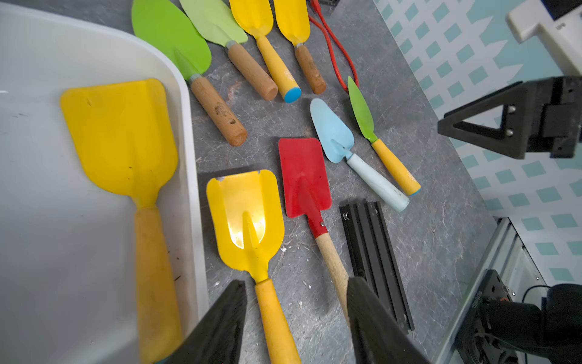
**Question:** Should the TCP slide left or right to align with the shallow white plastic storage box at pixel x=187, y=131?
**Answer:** Left

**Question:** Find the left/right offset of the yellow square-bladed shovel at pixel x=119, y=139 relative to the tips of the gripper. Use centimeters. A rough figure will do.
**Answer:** 15 cm to the left

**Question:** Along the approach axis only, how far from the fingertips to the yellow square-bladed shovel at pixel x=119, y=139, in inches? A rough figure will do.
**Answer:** 4 in

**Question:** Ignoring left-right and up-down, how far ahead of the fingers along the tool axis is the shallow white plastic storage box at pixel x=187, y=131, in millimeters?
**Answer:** 85 mm

